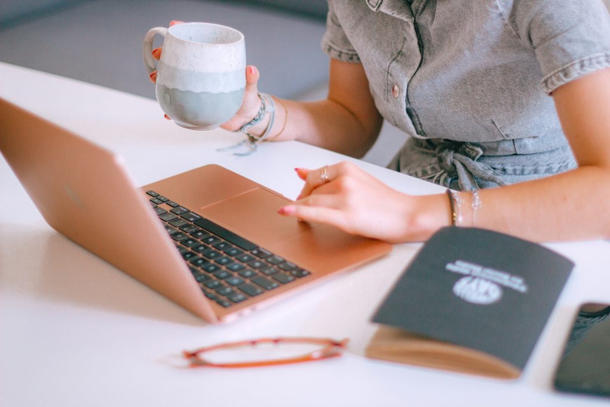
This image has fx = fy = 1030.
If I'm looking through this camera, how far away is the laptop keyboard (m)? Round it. 0.96
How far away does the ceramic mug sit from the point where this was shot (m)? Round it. 1.02
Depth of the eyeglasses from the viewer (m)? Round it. 0.87
